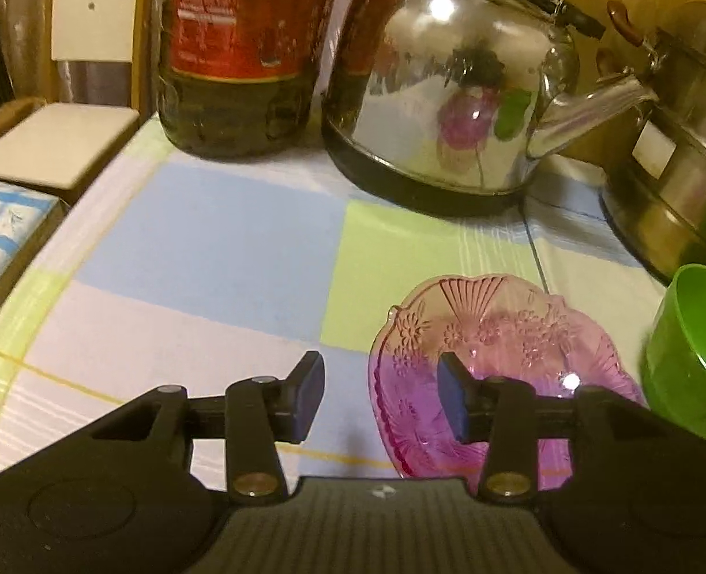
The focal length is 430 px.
Would you say point <209, 237> sits under 0.2m away from the camera? True or false? false
what depth is point <693, 127> at
I need it in metres. About 0.280m from the camera.
the depth at point <210, 213>, in metres? Point <210, 213> sits about 0.326m away.
How far is point <697, 168> from point <86, 170>, in metres? Roughly 1.128m in a straight line.
